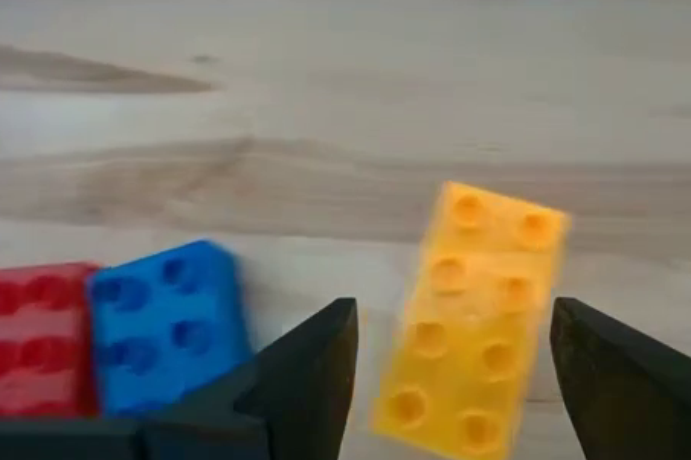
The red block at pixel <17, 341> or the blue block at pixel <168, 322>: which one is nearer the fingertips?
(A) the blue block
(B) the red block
A
